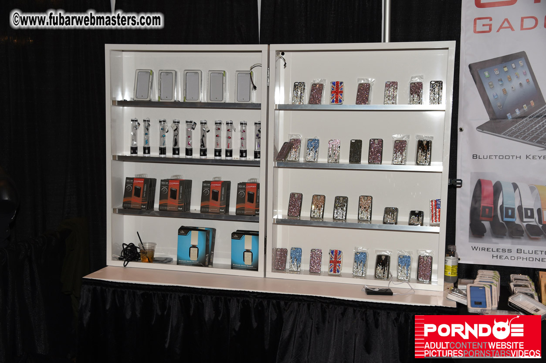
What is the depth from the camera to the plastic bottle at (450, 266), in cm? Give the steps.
Edge pixels: (453, 244), (450, 282)
Actual span across the line of sight ≈ 19.8 cm
Span in the image = √((453 − 450)² + (282 − 244)²) = 38 px
Focal length ≈ 680 px
Depth = focal length × actual span ÷ span in the image = 680 × 19.8 ÷ 38 = 354.3 cm
